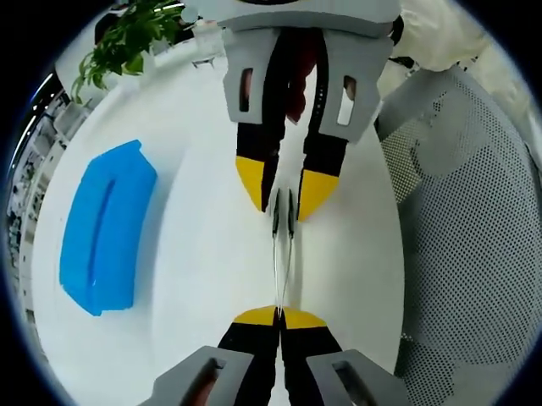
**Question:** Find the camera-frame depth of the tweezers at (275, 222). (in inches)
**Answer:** 6

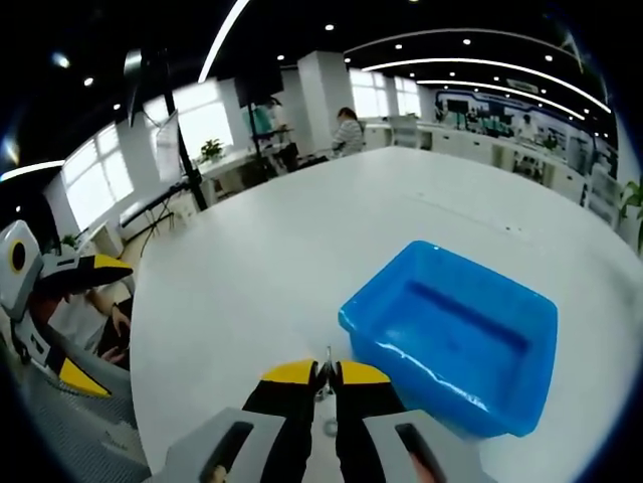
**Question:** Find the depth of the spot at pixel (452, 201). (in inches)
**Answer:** 15

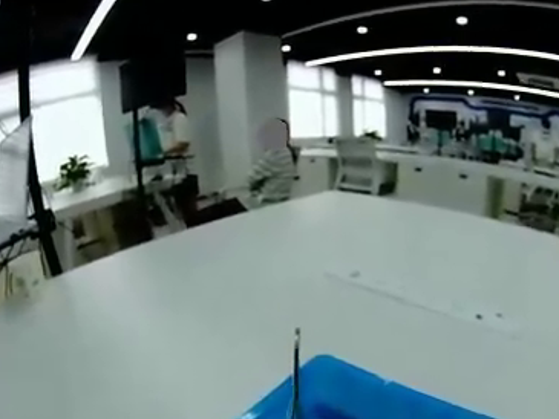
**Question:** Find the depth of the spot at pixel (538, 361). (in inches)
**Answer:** 9

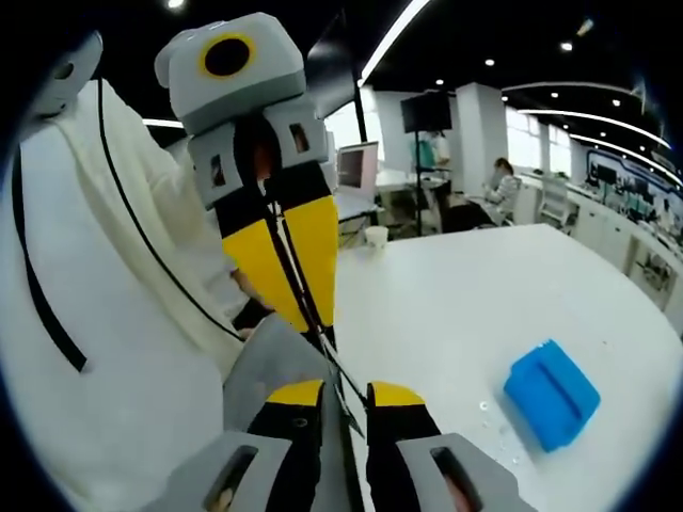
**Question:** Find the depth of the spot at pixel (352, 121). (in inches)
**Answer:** 143

